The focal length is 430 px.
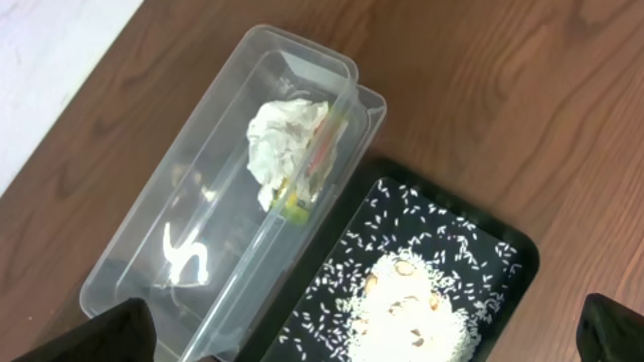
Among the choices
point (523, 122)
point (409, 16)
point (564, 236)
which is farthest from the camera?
point (409, 16)

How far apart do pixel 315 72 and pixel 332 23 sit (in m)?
0.118

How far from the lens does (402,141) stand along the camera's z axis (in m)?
0.459

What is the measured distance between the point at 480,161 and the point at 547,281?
0.130 meters

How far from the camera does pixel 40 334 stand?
548 millimetres

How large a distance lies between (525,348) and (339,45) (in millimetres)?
382

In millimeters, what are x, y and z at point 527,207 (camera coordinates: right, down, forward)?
(197, 25, 397)

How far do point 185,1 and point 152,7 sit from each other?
0.188 feet

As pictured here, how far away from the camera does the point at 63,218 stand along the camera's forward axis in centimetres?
58.9

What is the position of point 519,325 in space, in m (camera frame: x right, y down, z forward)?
(0.178, 0.130, 0.373)

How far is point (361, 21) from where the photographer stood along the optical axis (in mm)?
518

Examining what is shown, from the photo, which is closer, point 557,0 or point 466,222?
point 466,222

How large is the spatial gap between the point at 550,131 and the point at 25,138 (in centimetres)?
67.1

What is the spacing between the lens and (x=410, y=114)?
46.4 cm

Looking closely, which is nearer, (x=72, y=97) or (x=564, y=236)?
(x=564, y=236)

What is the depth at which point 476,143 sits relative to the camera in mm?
430

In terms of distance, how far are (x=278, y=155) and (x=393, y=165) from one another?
0.407ft

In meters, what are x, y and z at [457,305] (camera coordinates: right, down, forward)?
(0.127, 0.116, 0.393)

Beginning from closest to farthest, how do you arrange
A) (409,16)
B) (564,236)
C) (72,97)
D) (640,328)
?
(640,328)
(564,236)
(409,16)
(72,97)

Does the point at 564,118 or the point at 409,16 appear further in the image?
the point at 409,16

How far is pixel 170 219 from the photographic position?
467mm

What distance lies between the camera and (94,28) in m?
0.625

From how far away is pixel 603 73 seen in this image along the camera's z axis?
0.406 metres
